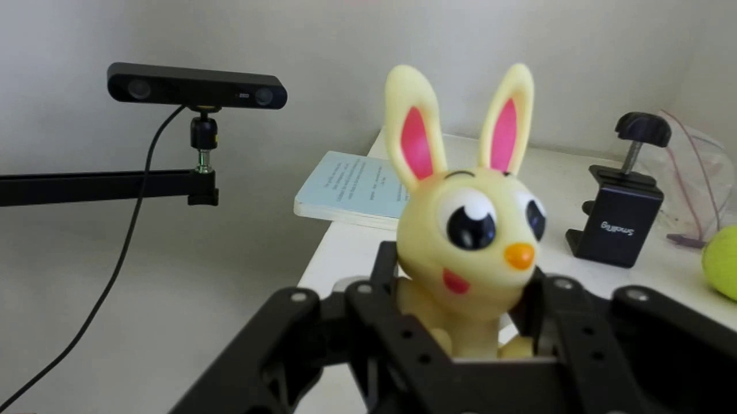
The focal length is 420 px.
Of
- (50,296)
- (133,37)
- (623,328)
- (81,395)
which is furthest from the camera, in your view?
(81,395)

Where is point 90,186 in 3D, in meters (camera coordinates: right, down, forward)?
(-0.290, -0.025, 0.435)

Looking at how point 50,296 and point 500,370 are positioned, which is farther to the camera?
point 50,296

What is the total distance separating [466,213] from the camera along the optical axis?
0.134m

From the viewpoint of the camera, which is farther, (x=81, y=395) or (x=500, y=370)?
(x=81, y=395)

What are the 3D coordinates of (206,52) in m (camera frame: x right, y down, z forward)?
(-0.300, -0.287, 0.766)

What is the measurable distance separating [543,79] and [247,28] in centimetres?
53.7

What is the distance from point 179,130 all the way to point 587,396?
32.97 inches

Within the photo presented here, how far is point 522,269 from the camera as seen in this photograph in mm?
132

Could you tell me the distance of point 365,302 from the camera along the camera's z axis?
11.9 centimetres

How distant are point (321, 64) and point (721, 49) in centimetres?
67.0

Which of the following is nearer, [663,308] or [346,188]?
[663,308]

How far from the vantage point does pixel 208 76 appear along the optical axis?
0.461m

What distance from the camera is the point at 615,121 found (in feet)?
2.589

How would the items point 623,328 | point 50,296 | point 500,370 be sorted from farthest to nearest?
point 50,296 → point 623,328 → point 500,370

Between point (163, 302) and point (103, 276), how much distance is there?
0.153 metres

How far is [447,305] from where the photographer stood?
0.465ft

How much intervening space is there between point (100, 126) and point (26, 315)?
1.965ft

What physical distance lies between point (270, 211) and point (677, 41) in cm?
81.3

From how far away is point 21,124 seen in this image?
831 millimetres

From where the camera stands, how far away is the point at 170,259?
95.7cm

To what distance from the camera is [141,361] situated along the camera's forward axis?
3.580ft

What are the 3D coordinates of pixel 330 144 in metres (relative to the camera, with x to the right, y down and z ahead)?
(-0.081, -0.130, 0.827)
